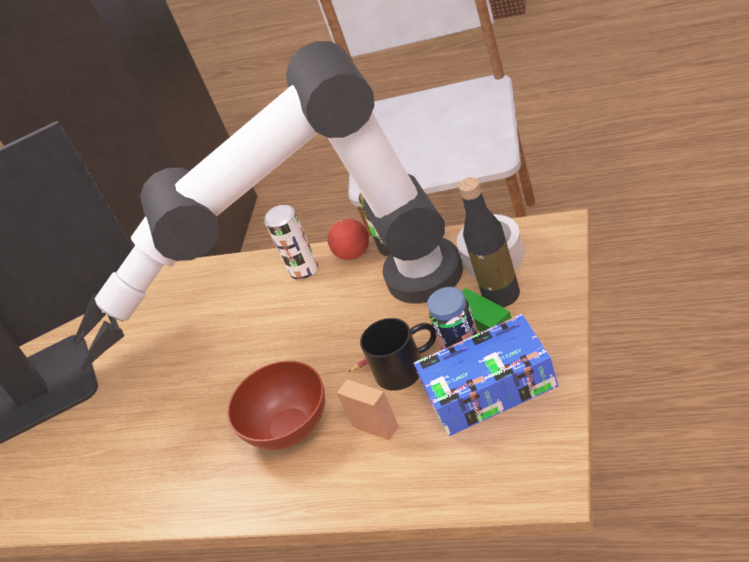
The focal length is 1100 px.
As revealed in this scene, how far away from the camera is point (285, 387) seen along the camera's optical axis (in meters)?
1.698

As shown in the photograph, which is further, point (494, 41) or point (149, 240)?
point (494, 41)

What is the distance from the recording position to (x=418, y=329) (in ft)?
5.390

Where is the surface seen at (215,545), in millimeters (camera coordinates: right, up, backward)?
(-227, -378, -1576)

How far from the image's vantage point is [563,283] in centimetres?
171.7

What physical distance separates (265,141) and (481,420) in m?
0.499

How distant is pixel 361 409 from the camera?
157.0 cm

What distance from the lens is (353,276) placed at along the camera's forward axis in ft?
6.128

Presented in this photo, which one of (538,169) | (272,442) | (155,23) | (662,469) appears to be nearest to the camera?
(272,442)

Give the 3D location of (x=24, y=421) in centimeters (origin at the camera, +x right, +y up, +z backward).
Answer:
(-58.1, -23.3, -183.2)

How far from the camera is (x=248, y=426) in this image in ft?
5.457

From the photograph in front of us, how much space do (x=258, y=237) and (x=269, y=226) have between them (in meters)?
1.717

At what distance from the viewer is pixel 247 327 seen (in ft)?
6.082

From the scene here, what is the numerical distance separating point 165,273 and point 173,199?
453 mm

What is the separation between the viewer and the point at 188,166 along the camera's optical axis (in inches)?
126.00

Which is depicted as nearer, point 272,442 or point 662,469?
point 272,442

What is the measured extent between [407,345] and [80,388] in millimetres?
596
